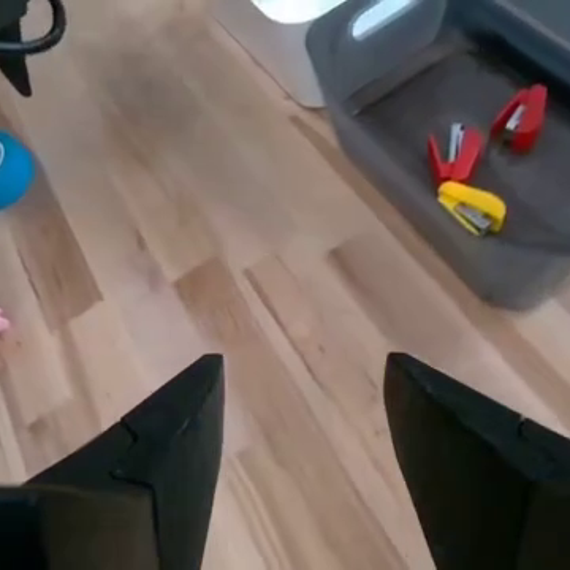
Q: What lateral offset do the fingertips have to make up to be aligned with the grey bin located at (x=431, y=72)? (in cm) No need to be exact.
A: Right by 11 cm.
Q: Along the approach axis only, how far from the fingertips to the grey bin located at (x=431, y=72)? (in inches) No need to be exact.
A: ~12 in.
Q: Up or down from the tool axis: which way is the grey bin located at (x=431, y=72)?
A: Up.
